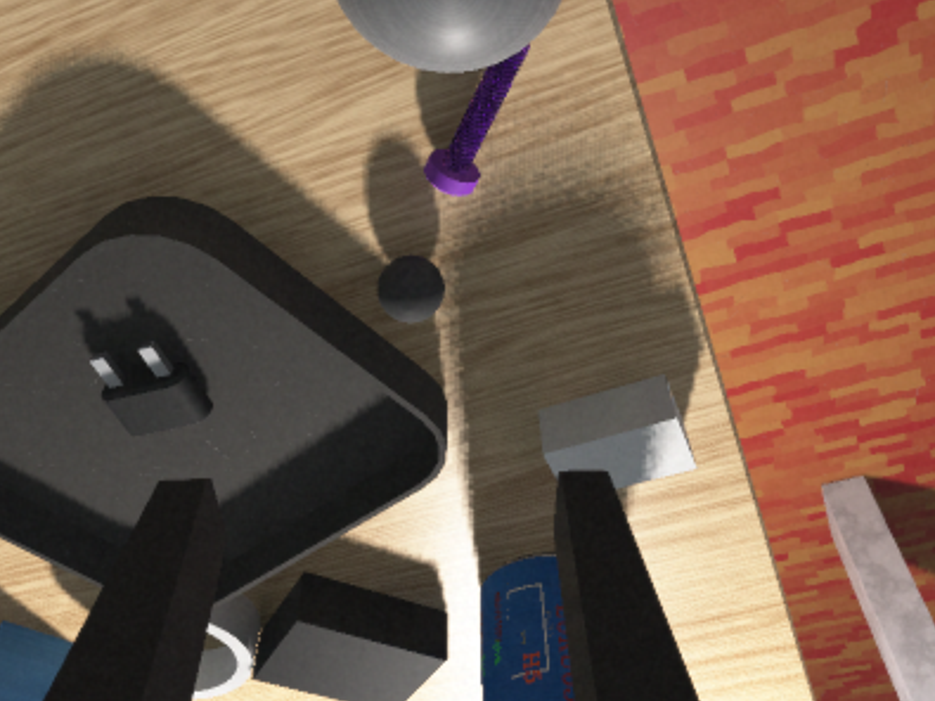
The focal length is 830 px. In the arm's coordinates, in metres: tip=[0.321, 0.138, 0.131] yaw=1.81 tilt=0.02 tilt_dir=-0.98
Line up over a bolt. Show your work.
Bolt: at (469, 131)
Going straight down, the gripper lands at: (424, 36)
Gap right in the image ≈ 0.015 m
Gap up in the image ≈ -0.027 m
Image right, in the arm's axes = (cos(yaw), sin(yaw)) = (cos(1.81), sin(1.81)) = (-0.237, 0.972)
Image up, in the arm's axes = (-sin(yaw), cos(yaw)) = (-0.972, -0.237)
Move = gap right * image right + gap up * image up = 0.015 * (-0.237, 0.972) + (-0.027) * (-0.972, -0.237) = (0.023, 0.021) m
Goal = tip + move = (0.321, 0.138) + (0.023, 0.021) = (0.344, 0.159) m
Length of the move = sqrt(0.023^2 + 0.021^2) = 0.031 m
Lined up to begin with (within 0.02 m)? 0.031 >= 0.02, so no
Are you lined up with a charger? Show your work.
Charger: at (152, 394)
Going straight down, the gripper lands at: (424, 36)
Gap right in the image ≈ -0.117 m
Gap up in the image ≈ -0.146 m
Image right, in the arm's axes = (cos(yaw), sin(yaw)) = (cos(1.81), sin(1.81)) = (-0.237, 0.972)
Image up, in the arm's axes = (-sin(yaw), cos(yaw)) = (-0.972, -0.237)
Move = gap right * image right + gap up * image up = -0.117 * (-0.237, 0.972) + (-0.146) * (-0.972, -0.237) = (0.170, -0.079) m
Goal = tip + move = (0.321, 0.138) + (0.170, -0.079) = (0.491, 0.059) m
Length of the move = sqrt(0.170^2 + (-0.079)^2) = 0.187 m
Lined up (within 0.02 m)? 0.187 >= 0.02, so no
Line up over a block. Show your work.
Block: at (618, 434)
Going straight down, the gripper lands at: (424, 36)
Gap right in the image ≈ 0.076 m
Gap up in the image ≈ -0.165 m
Image right, in the arm's axes = (cos(yaw), sin(yaw)) = (cos(1.81), sin(1.81)) = (-0.237, 0.972)
Image up, in the arm's axes = (-sin(yaw), cos(yaw)) = (-0.972, -0.237)
Move = gap right * image right + gap up * image up = 0.076 * (-0.237, 0.972) + (-0.165) * (-0.972, -0.237) = (0.142, 0.113) m
Goal = tip + move = (0.321, 0.138) + (0.142, 0.113) = (0.463, 0.251) m
Length of the move = sqrt(0.142^2 + 0.113^2) = 0.181 m
Lined up to begin with (within 0.02 m)? 0.181 >= 0.02, so no
